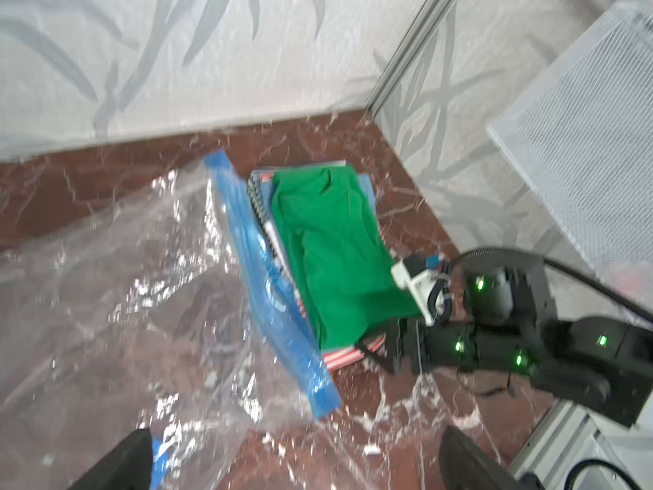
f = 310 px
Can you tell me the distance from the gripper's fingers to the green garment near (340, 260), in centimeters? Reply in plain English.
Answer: The green garment is 37.6 centimetres away.
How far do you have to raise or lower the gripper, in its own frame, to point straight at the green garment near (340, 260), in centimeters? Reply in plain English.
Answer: You'd move 10.6 centimetres down.
